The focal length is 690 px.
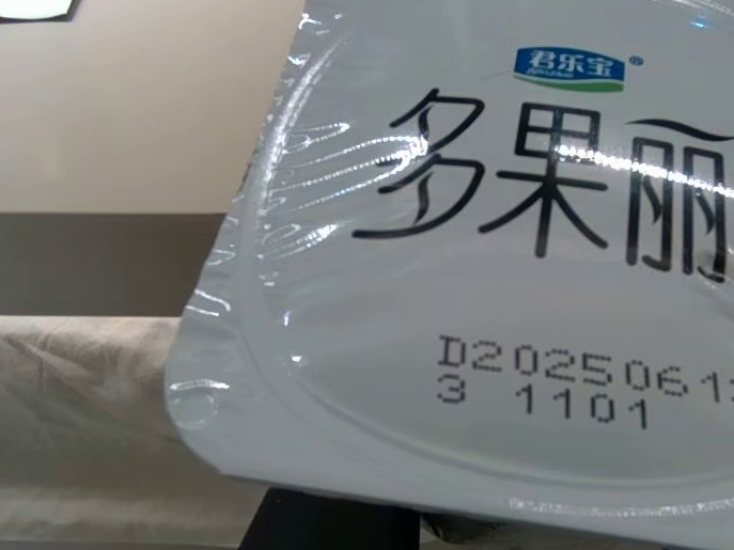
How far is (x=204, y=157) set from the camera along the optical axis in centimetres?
38.8

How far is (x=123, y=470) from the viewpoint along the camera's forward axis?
2.601 ft

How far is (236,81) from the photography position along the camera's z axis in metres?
0.43

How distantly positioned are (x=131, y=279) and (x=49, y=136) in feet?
0.29

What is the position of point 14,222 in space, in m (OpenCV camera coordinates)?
(-0.177, -0.026, 0.383)

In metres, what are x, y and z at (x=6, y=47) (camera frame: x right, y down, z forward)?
(-0.221, -0.141, 0.474)

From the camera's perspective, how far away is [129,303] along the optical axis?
436mm

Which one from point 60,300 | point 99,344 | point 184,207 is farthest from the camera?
point 99,344

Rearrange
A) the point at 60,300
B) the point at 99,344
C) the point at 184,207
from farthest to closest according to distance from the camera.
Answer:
the point at 99,344
the point at 60,300
the point at 184,207

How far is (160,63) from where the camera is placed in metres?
0.45

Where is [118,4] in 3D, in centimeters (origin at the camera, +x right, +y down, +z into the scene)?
(-16.3, -17.9, 49.7)

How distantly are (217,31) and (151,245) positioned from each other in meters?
0.16

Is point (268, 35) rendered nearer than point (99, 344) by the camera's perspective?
Yes

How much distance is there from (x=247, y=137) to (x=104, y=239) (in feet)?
0.30

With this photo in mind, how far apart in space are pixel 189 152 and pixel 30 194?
81 millimetres

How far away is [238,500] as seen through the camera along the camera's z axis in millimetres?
764

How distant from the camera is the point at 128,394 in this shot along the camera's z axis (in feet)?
2.42

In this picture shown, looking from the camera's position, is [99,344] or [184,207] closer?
[184,207]

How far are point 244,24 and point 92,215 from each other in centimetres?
17.3

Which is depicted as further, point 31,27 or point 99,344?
point 99,344

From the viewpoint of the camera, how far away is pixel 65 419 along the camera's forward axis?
77.4cm

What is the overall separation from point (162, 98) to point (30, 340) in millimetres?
422

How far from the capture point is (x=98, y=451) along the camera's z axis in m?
0.79
